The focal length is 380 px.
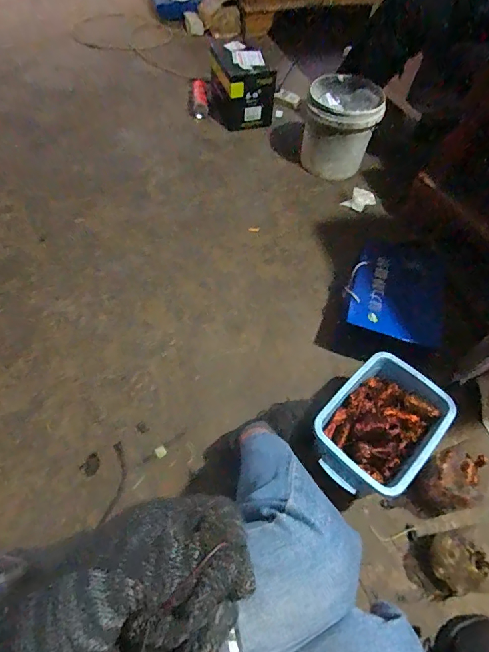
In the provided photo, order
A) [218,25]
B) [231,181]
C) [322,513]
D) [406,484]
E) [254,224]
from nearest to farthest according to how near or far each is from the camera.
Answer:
1. [322,513]
2. [406,484]
3. [254,224]
4. [231,181]
5. [218,25]

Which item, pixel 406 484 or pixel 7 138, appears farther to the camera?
pixel 7 138

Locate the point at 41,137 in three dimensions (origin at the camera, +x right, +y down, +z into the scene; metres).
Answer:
(-0.762, -0.709, 1.438)

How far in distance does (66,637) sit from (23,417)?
0.86 m

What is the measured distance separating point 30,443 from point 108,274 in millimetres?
493

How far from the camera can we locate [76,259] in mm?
1129

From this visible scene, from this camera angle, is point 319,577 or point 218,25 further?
point 218,25

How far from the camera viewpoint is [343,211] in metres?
1.32

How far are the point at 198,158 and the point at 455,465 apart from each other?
51.16 inches

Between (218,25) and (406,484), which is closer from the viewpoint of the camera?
(406,484)

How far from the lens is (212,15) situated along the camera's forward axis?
1.99 m

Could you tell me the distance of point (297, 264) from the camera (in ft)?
3.85

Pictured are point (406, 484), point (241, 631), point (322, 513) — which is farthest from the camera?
point (406, 484)

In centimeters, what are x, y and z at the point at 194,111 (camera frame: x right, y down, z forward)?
(-20.3, -87.5, 156.5)

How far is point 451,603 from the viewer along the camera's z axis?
719mm

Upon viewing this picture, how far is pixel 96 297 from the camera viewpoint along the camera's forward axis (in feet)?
3.49

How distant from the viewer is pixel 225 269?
1157 mm

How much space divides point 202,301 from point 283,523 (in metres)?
0.74

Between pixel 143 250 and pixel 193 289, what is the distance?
0.758 ft

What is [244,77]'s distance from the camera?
55.79 inches

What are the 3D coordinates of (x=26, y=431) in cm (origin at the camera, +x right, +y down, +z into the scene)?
(-49.2, 23.7, 86.7)

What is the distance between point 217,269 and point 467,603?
96.2cm

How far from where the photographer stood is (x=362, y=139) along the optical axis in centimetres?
127.8
